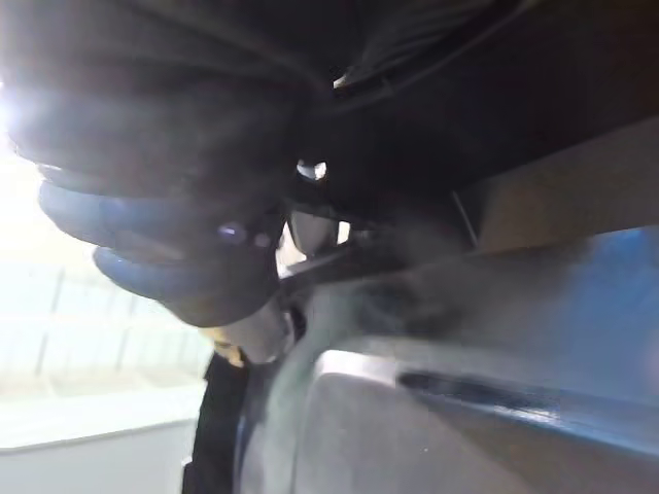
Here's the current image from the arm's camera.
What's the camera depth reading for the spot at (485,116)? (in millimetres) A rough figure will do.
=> ~73 mm
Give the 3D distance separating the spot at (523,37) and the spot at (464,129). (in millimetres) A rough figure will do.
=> ~19 mm
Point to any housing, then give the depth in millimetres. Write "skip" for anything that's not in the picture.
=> (463,413), 70 mm
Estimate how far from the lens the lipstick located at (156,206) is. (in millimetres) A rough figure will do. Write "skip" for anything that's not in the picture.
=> skip
